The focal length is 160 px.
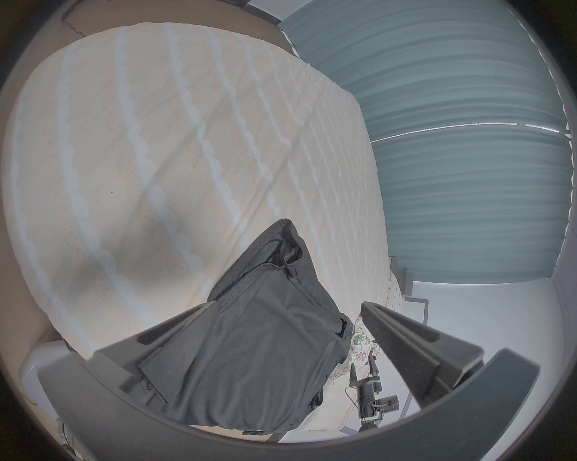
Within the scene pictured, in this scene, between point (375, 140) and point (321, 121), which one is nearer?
point (321, 121)

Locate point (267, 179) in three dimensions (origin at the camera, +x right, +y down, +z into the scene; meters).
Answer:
(-0.031, -0.079, 0.238)

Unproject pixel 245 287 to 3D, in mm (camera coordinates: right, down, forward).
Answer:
(-56, 76, 198)

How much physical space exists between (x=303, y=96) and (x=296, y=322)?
1.743ft

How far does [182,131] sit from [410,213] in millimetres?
1789

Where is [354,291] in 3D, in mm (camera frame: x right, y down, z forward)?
(252, 234, 543)

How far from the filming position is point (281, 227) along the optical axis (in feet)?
0.825

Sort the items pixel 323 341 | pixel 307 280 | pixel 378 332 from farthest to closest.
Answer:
pixel 323 341 → pixel 307 280 → pixel 378 332

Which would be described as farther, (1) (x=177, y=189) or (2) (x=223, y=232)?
(2) (x=223, y=232)

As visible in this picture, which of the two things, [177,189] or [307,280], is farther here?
[307,280]

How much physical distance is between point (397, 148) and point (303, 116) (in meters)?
1.286

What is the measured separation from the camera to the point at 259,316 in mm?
218

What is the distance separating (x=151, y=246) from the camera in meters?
0.125

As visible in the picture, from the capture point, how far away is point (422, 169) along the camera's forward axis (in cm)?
105.3

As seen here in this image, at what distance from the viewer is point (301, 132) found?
313 mm

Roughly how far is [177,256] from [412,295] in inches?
85.46

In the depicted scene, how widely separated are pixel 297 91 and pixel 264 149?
23.8 cm

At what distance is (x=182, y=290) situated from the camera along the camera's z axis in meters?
0.145

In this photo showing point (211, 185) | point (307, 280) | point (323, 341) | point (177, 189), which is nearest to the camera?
point (177, 189)

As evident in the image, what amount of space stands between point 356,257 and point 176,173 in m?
0.587

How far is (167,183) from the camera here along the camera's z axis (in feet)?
0.445

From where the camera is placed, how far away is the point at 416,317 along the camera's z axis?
1.183 meters

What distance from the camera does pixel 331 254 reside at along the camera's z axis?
1.305ft
